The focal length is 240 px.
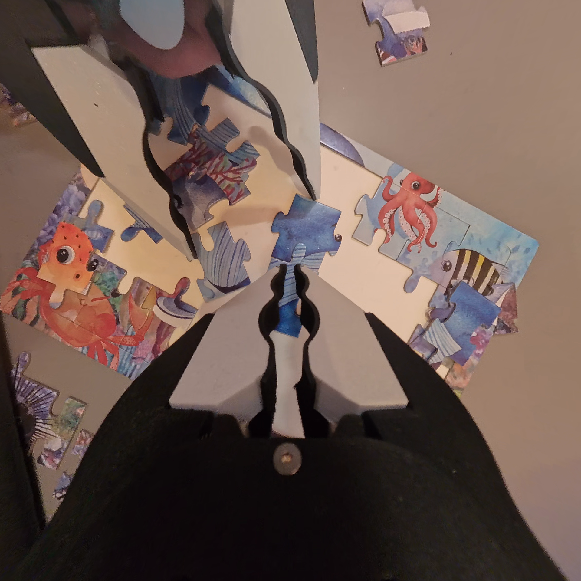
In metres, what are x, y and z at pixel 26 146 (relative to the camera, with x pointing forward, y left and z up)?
(0.165, 0.179, 0.098)

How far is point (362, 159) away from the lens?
17.0 cm

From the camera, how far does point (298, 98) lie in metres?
0.111

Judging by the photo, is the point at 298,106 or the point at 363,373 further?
the point at 298,106

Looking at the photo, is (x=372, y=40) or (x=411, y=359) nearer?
(x=411, y=359)

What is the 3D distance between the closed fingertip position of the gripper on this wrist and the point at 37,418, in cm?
19.6

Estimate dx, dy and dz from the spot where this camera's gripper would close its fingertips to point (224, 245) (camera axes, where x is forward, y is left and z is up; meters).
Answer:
(0.015, 0.045, 0.016)

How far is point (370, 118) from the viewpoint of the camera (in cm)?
17.1

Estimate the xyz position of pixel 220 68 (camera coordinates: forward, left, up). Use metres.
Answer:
(0.169, 0.048, 0.154)

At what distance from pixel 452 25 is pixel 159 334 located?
0.979 feet

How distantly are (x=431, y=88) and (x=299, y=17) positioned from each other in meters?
0.131

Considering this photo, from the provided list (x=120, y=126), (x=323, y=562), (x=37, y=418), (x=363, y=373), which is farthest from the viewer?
(x=37, y=418)

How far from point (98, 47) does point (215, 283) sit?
0.116m

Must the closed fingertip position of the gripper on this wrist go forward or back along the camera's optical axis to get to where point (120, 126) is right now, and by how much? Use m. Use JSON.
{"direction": "back", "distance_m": 0.057}

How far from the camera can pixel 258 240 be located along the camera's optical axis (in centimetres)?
16.9

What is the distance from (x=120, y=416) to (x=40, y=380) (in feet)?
0.545

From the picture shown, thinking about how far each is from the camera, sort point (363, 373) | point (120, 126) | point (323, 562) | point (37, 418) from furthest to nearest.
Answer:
point (37, 418)
point (120, 126)
point (363, 373)
point (323, 562)

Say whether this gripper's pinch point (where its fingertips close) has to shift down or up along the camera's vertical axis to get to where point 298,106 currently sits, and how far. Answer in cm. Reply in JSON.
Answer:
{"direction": "up", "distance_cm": 7.1}

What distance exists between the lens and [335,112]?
6.72 inches

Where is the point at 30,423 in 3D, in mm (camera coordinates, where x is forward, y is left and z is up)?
(161, 172, -88)

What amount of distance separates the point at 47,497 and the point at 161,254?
17.7 centimetres

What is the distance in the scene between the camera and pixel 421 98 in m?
0.172

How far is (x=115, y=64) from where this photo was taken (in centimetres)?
8.8

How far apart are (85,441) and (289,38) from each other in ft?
0.820

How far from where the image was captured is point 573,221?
17.2cm

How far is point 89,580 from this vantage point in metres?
0.036

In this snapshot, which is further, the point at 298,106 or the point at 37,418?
the point at 37,418
